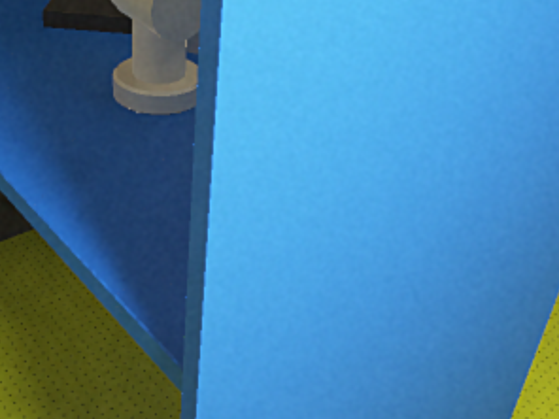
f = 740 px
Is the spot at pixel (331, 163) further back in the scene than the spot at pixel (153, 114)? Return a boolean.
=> False
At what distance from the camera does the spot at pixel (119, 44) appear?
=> 113.4 cm
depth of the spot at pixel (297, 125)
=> 51.6 cm
